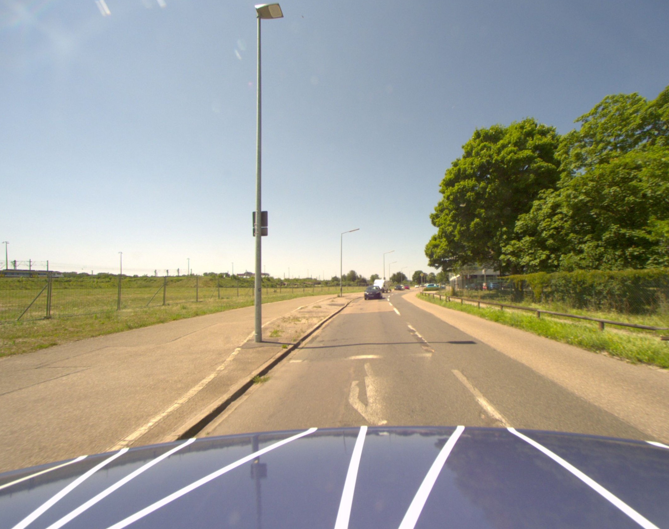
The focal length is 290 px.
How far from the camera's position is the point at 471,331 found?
8.54 metres

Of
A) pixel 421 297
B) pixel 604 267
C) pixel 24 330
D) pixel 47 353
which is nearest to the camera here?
pixel 47 353

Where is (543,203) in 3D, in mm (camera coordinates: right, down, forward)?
(13107, -3814, 16833)

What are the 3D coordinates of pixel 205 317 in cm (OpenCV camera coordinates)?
(-584, 247, 1381)

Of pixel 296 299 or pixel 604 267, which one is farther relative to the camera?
pixel 296 299

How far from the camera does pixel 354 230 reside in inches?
1481

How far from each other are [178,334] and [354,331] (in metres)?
5.65

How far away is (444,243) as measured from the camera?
27098mm

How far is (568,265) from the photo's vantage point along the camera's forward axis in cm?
1311

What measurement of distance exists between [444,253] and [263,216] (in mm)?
22258

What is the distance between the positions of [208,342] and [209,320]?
485 cm

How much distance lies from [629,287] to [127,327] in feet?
71.9

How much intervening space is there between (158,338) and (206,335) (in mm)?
1233

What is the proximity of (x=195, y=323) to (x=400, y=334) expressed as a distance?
8.09 metres

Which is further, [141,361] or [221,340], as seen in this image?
[221,340]

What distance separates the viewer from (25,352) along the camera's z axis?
7256 mm

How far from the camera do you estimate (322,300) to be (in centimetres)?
2785

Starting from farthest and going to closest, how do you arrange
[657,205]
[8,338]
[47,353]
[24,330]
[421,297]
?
1. [421,297]
2. [657,205]
3. [24,330]
4. [8,338]
5. [47,353]

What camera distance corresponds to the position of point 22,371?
232 inches

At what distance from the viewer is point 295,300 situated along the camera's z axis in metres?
26.9

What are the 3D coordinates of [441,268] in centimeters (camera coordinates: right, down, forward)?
(1159, 43, 2967)

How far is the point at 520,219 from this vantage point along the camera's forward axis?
20474 millimetres
